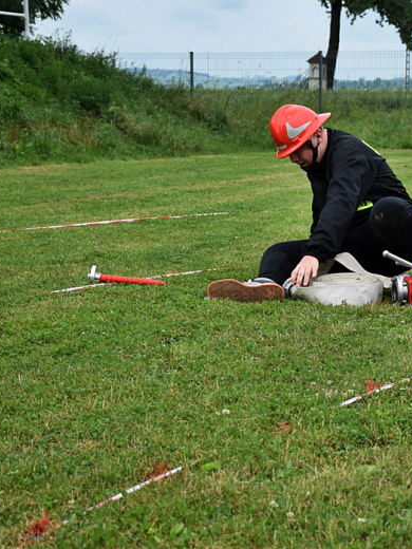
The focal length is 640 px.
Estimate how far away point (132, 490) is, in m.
1.993
